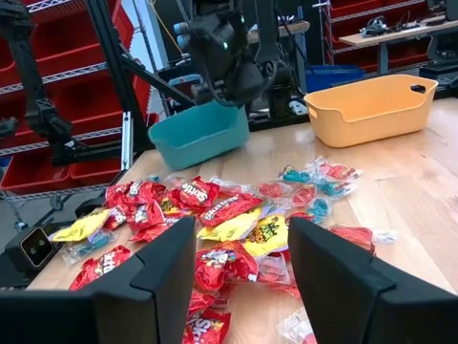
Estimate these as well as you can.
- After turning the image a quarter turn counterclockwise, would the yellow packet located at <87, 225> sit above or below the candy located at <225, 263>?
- below
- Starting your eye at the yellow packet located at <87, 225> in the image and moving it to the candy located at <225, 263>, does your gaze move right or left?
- right
